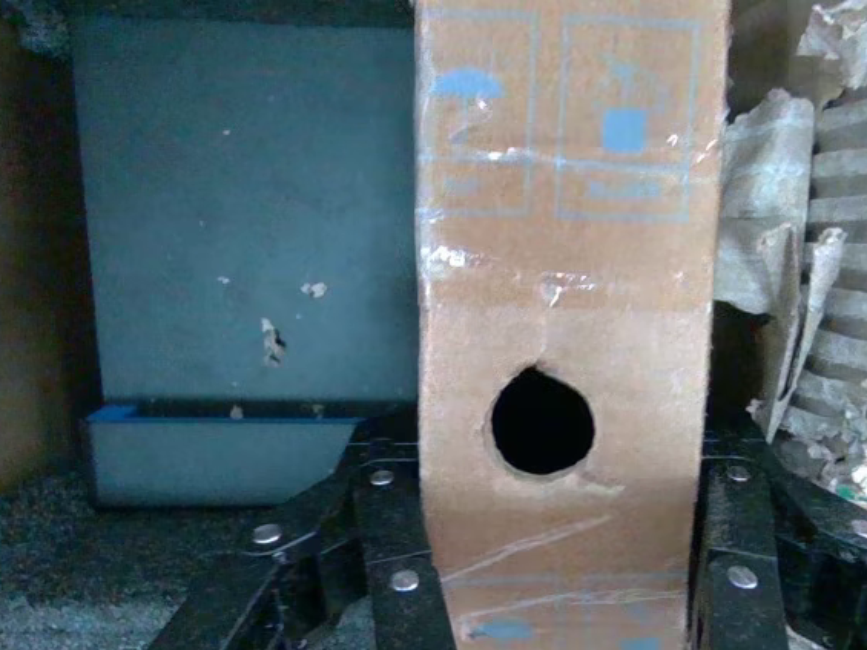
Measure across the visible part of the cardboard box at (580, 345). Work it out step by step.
Physical span ≈ 4.7 cm
Edges: (421, 345), (709, 345)
Span in pixels = 709 - 421 = 288 px
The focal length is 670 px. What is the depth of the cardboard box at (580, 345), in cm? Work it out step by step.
Distance from the camera = focal length × physical span / span in pixels = 670 × 4.7 / 288 = 10.9 cm
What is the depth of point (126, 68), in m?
0.268
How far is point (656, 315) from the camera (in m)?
0.108
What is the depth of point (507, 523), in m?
0.116
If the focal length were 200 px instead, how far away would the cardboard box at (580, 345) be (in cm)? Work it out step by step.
Distance from the camera = focal length × physical span / span in pixels = 200 × 4.7 / 288 = 3.3 cm
